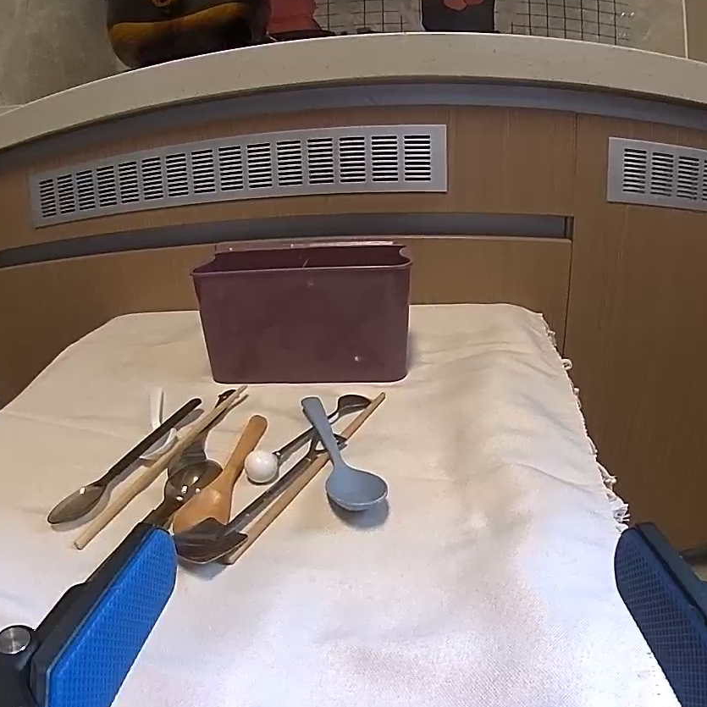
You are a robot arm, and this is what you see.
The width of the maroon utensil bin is 7.0 in.
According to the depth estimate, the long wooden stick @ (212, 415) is 15.3 in from the camera.
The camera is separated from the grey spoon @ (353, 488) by 12.1 in.
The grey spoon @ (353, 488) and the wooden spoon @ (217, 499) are 3.3 in apart.
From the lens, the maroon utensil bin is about 16.7 in away.
